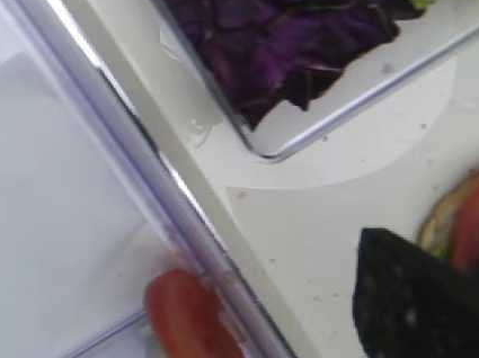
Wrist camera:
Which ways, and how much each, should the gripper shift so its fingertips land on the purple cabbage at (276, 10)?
Right: 1.7 in, then up: 1.6 in, then forward: 4.3 in.

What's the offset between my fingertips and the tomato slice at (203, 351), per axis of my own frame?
Right: 0.6 in, then down: 3.0 in, then forward: 2.3 in.

